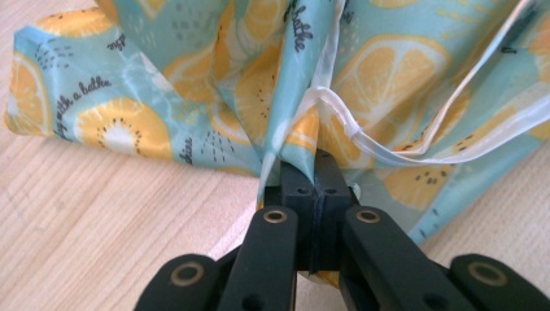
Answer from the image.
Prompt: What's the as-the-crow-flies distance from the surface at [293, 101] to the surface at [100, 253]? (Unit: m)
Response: about 0.122m

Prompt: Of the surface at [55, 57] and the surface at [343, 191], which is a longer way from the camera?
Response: the surface at [55, 57]

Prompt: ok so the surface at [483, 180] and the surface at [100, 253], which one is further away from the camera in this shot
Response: the surface at [100, 253]

